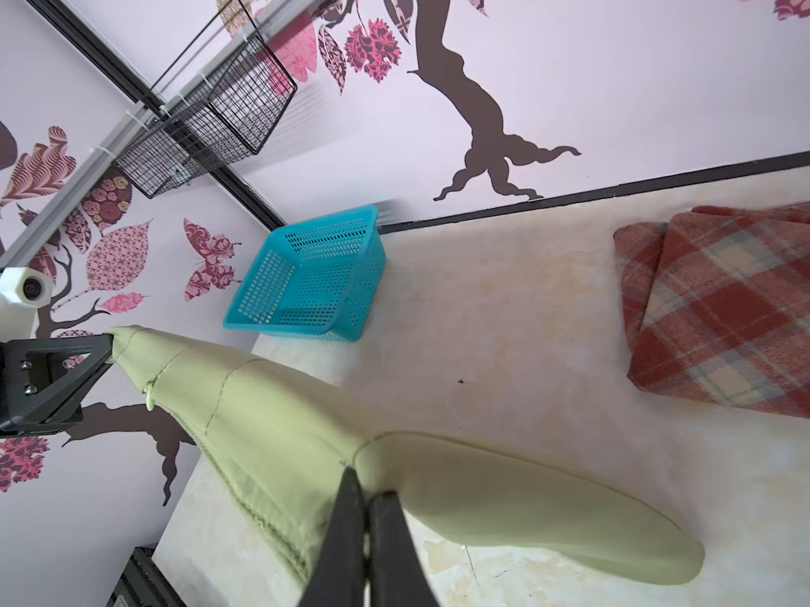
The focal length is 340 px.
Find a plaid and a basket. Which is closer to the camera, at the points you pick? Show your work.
Plaid: pixel (742, 289), depth ≈ 33.1 cm
Basket: pixel (307, 289), depth ≈ 81.6 cm
Depths: 33.1 < 81.6
Closer to the camera: plaid
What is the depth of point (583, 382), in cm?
39.8
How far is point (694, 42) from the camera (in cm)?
38.4
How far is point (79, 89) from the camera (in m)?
0.632
